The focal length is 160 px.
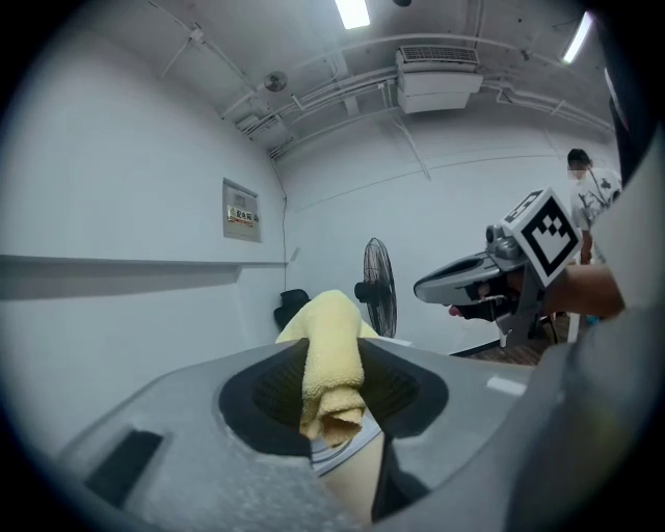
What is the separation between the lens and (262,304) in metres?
1.40

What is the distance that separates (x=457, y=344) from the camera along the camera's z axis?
1272mm

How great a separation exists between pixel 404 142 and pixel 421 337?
2.20 metres

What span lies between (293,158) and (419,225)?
1865 mm

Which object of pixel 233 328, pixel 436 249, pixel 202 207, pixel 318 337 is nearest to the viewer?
pixel 318 337

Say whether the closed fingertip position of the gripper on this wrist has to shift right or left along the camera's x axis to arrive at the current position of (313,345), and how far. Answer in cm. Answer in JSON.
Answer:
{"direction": "left", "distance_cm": 2.0}

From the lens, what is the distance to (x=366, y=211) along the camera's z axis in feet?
5.44

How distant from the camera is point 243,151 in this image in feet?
4.48

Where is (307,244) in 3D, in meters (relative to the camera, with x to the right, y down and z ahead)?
(-0.309, -0.223, 1.879)

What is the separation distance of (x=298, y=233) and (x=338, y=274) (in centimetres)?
72.1

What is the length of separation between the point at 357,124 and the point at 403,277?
202.2 centimetres

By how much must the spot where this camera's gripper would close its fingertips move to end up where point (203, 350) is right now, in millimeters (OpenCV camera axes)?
(-874, 536, 680)

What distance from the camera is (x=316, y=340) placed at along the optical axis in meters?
0.09

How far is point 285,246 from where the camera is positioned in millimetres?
1889

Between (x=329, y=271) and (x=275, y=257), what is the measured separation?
2.054ft

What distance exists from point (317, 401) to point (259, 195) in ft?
6.14

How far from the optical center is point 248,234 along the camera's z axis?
1355mm

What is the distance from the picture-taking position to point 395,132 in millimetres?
1512

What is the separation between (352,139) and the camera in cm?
167.6

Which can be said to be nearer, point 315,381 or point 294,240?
point 315,381

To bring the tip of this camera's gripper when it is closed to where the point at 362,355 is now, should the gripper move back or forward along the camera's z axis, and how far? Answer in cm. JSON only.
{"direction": "back", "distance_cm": 2.5}

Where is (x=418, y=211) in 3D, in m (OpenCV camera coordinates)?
(0.900, -0.542, 1.482)

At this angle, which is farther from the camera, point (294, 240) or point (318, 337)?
point (294, 240)

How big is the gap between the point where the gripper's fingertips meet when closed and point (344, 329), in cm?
1.7

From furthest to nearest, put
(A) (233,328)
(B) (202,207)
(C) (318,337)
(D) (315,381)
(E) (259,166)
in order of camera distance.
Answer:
(E) (259,166) > (A) (233,328) > (B) (202,207) > (C) (318,337) > (D) (315,381)

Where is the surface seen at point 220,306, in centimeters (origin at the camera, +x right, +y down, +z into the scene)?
(-85.4, 33.1, 103.0)

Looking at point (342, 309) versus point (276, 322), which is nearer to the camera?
point (342, 309)
